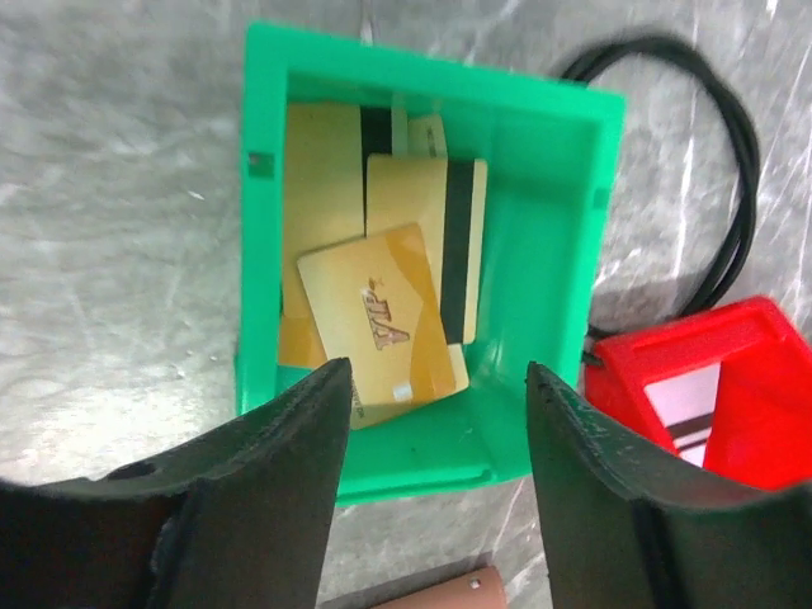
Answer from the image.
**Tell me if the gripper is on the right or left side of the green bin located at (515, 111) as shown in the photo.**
left

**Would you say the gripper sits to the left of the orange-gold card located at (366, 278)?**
no

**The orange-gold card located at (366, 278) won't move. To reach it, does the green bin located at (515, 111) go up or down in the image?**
down

